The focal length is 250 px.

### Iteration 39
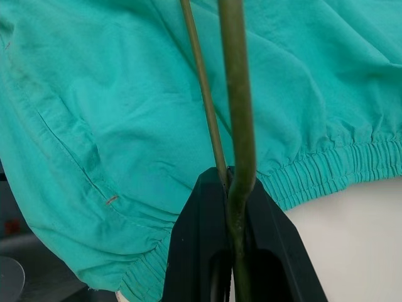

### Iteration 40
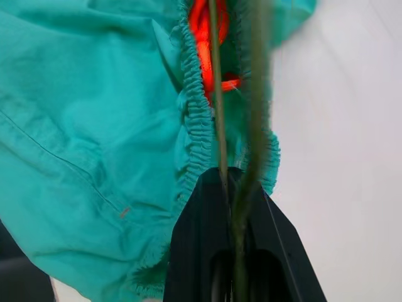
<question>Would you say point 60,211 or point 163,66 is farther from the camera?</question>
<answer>point 163,66</answer>
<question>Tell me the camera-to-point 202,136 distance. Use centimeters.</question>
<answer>11.8 centimeters</answer>
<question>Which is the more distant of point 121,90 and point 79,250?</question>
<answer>point 121,90</answer>
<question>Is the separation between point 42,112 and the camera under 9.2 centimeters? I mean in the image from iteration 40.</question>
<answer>no</answer>
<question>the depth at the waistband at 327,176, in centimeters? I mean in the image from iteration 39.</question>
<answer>12.5 centimeters</answer>
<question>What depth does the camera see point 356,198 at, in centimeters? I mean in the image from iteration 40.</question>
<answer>20.5 centimeters</answer>
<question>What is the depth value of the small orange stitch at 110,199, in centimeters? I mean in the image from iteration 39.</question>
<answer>13.4 centimeters</answer>
